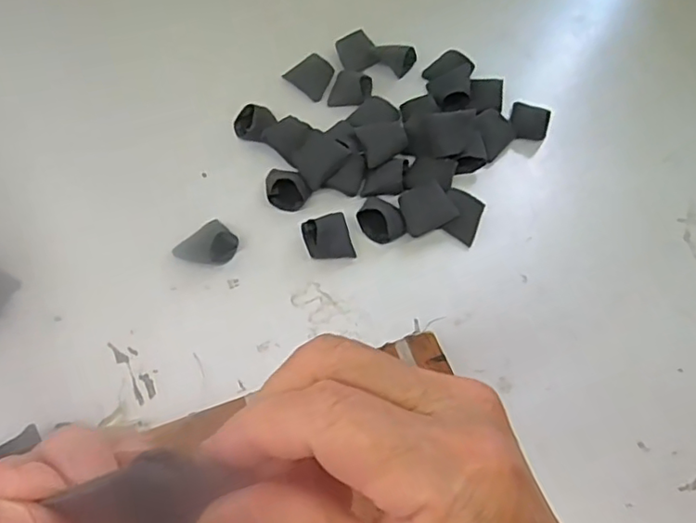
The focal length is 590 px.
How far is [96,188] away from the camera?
479 millimetres

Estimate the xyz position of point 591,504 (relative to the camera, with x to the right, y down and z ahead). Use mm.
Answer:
(160, 159, 398)

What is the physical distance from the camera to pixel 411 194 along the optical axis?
1.546ft

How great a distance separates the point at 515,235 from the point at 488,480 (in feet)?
1.25

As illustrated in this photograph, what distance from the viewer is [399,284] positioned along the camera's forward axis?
0.46 metres

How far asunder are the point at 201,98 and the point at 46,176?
154 mm

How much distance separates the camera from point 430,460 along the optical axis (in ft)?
0.43

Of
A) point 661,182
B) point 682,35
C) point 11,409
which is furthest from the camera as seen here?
point 682,35

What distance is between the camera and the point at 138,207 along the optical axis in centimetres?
46.8

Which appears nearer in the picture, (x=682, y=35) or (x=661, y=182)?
(x=661, y=182)

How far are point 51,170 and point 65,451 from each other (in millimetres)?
409

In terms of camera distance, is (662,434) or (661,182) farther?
(661,182)

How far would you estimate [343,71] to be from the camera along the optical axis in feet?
1.80

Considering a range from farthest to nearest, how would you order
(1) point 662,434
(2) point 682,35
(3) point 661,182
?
(2) point 682,35, (3) point 661,182, (1) point 662,434

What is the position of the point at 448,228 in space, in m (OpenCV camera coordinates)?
(0.081, -0.027, 0.477)

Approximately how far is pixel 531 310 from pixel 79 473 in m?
0.37

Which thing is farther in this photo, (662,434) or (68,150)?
(68,150)

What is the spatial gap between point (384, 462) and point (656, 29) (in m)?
0.74

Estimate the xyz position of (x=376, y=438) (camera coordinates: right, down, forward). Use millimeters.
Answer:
(6, 40, 135)

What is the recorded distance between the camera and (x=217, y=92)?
1.795ft

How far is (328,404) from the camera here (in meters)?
0.14

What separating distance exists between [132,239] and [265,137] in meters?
0.14

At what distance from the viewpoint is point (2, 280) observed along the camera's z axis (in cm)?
42.0
